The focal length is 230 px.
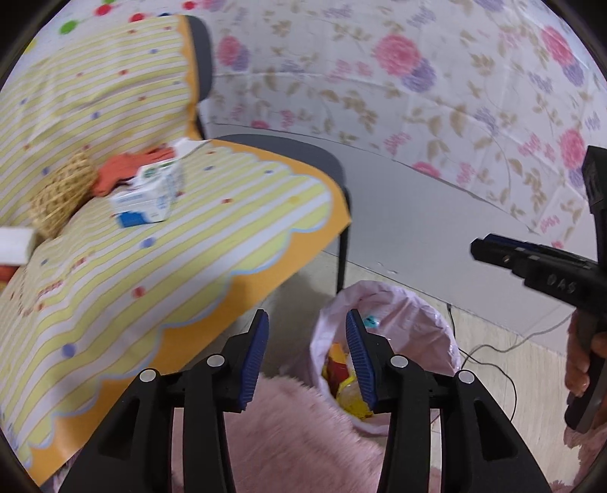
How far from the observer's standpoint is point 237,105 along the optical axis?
616 millimetres

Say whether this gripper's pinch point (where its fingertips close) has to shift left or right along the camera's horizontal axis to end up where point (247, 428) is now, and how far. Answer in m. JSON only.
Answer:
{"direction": "left", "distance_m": 0.035}

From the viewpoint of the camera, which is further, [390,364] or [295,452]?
[295,452]

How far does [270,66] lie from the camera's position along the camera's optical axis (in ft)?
1.59

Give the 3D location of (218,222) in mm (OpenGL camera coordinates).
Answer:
(-89, 37, -225)

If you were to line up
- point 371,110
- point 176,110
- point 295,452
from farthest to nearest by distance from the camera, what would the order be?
1. point 371,110
2. point 176,110
3. point 295,452

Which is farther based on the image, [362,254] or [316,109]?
[362,254]

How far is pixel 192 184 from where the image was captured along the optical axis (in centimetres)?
28.4

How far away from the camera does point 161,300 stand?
16.1 cm

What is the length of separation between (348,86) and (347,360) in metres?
0.59

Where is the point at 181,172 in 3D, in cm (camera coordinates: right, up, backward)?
(-16.6, 11.5, -26.8)

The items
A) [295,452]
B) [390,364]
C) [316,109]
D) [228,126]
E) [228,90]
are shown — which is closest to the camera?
[390,364]

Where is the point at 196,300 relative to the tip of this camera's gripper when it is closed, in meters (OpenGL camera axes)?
(-0.089, 0.001, -0.045)

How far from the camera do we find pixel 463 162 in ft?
1.42

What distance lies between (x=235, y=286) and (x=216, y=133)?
76.5cm

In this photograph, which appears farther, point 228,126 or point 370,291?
point 228,126

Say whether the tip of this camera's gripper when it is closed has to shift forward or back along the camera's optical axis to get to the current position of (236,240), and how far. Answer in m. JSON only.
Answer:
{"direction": "forward", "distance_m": 0.079}

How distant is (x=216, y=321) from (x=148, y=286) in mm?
66

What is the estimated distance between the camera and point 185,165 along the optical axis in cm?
33.8

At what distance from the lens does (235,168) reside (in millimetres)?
310

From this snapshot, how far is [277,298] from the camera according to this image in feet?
2.38

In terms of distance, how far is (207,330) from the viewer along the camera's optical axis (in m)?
0.18

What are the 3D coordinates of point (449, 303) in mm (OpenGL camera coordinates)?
(525, -164, -727)

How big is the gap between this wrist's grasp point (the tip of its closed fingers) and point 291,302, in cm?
59.9

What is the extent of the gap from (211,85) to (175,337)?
1.707 ft

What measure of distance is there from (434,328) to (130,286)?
0.47 meters

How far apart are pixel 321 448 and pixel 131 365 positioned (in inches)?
6.02
